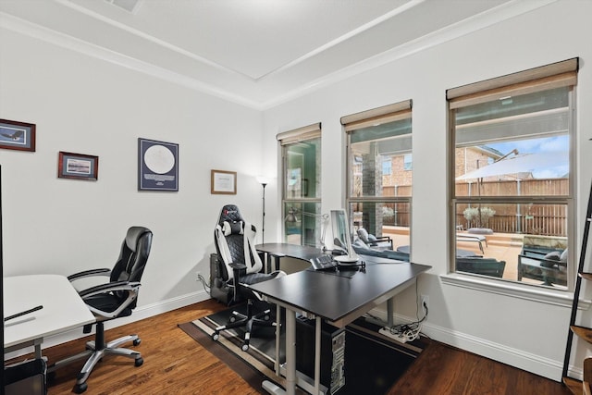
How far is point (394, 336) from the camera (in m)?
2.545
